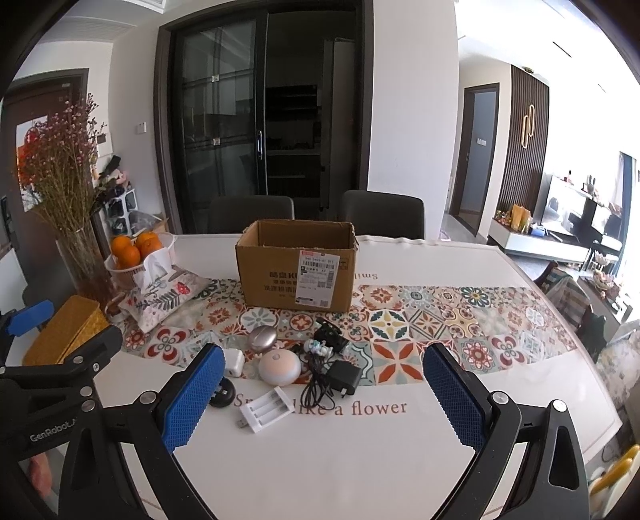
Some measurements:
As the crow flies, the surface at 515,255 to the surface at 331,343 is 2.94 meters.
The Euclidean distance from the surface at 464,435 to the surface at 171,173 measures 2.16 meters.
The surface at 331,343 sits 0.44 meters from the camera.
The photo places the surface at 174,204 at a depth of 1.71 meters.
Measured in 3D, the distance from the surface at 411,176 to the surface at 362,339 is 1.43 meters.
